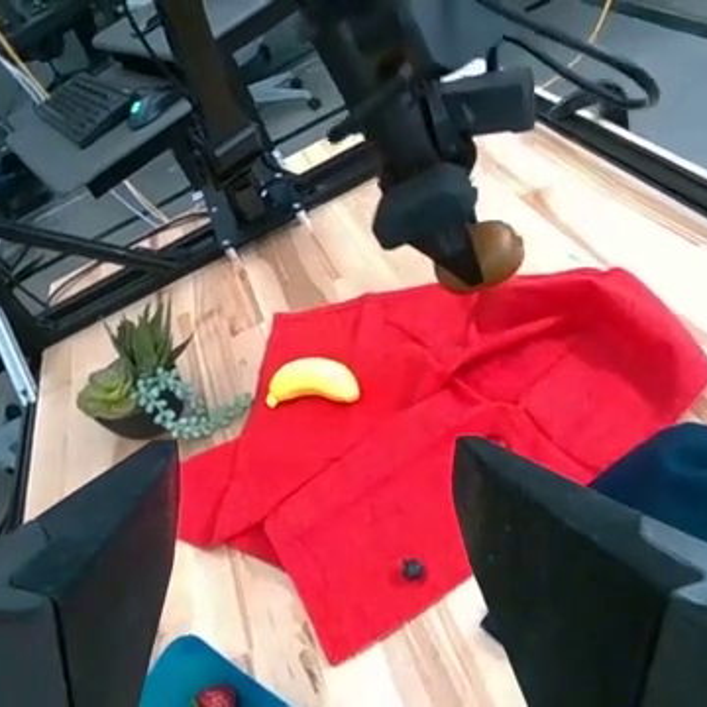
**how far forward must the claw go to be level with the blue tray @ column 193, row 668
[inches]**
Around 9.0 inches.

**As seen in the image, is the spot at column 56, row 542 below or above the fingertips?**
Below.

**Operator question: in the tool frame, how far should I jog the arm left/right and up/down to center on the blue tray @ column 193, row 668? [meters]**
Left by 0.059 meters; down by 0.292 meters.

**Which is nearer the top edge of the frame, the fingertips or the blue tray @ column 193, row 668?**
The fingertips.

